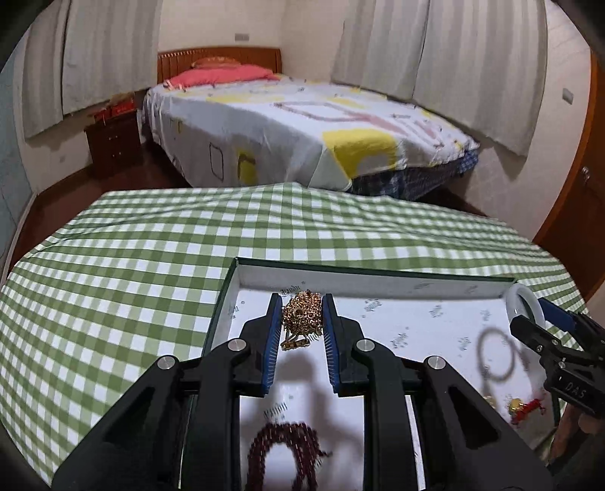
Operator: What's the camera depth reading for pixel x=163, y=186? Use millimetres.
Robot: Around 1235 mm.
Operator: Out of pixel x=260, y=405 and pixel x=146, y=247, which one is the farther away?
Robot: The farther one is pixel x=146, y=247.
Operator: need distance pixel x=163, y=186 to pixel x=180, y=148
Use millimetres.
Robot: I get 485 mm.
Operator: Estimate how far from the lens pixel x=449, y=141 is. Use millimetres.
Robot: Close to 868 mm.
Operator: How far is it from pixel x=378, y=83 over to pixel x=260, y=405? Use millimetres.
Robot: I'd say 1887 mm.
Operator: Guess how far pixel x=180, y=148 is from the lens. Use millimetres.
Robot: 880 mm.
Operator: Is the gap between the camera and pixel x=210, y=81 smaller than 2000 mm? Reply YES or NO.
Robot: YES
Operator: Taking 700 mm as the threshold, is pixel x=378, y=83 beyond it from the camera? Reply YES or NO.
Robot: YES
